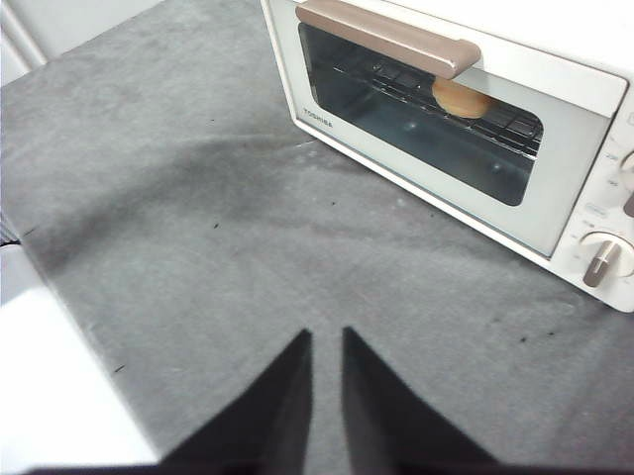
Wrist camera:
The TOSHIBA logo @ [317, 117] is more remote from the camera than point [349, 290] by 7.1cm.
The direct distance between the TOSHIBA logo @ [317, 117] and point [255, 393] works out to 41.1cm.
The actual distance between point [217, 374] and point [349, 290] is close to 13.1cm.
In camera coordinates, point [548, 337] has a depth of 34.7cm.
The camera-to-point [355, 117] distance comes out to 49.3cm.
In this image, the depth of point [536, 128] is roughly 27.9cm.
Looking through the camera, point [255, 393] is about 8.7cm away.
